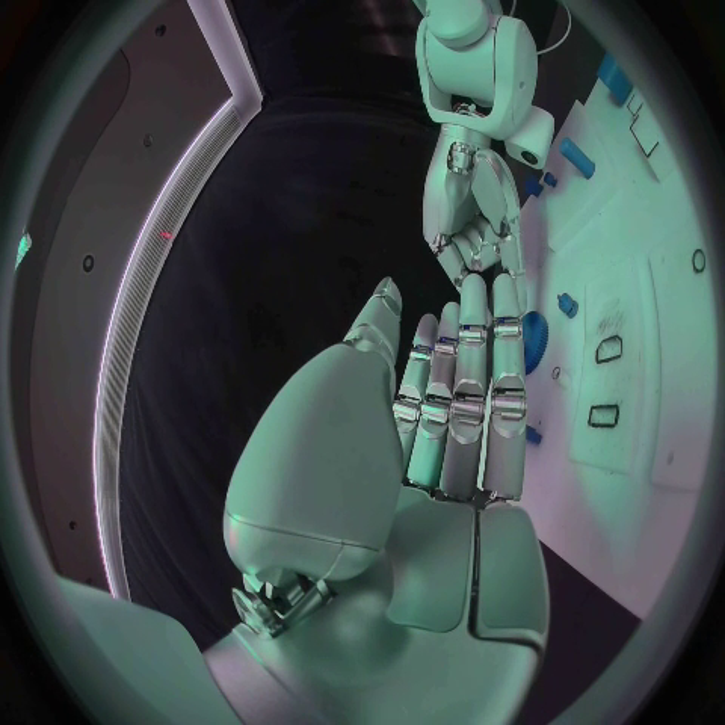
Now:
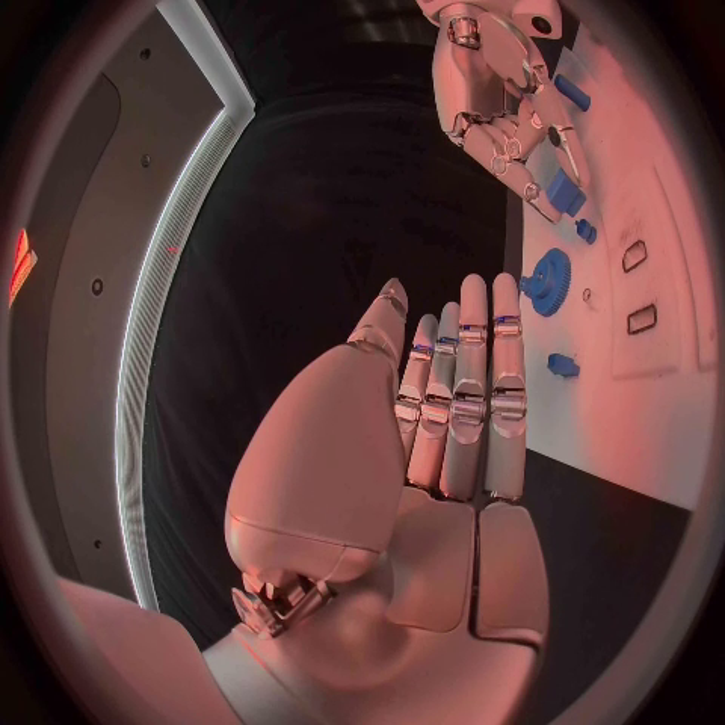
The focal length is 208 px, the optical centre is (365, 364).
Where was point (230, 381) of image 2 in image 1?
[214, 378]
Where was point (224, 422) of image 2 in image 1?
[205, 417]
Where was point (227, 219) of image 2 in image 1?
[224, 212]
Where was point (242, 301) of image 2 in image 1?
[231, 299]
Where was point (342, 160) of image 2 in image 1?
[343, 171]
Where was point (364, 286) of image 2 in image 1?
[353, 302]
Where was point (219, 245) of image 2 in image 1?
[214, 238]
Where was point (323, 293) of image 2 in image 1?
[312, 304]
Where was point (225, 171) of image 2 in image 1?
[227, 162]
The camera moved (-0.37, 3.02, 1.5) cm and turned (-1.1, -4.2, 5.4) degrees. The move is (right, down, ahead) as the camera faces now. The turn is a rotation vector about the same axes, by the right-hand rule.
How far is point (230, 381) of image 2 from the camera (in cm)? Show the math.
Match in image 1: (214, 378)
Lens distortion: too large to triangulate
Depth ≈ 73.7 cm
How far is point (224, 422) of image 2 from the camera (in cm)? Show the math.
Match in image 1: (205, 417)
Lens distortion: too large to triangulate
Depth ≈ 72.8 cm
